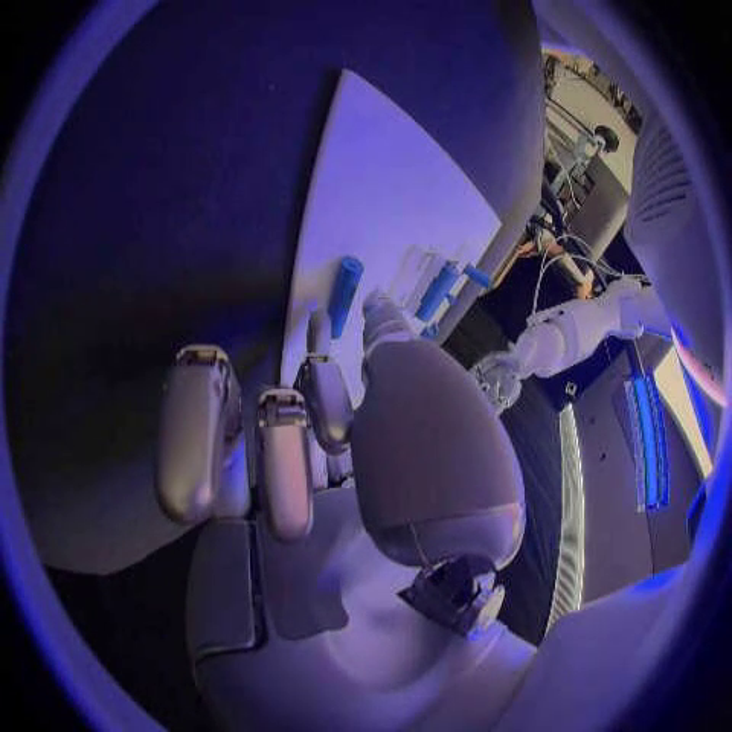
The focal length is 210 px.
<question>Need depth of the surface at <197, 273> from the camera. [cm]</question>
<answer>Roughly 6.7 centimeters</answer>
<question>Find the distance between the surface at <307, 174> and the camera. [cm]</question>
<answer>Roughly 7.3 centimeters</answer>
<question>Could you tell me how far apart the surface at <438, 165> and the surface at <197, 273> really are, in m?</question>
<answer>Roughly 0.151 meters</answer>
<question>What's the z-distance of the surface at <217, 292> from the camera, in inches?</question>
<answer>Roughly 3.1 inches</answer>
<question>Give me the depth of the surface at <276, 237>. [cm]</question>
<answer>Roughly 8.4 centimeters</answer>
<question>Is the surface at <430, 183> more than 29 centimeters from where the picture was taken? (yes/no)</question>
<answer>No</answer>
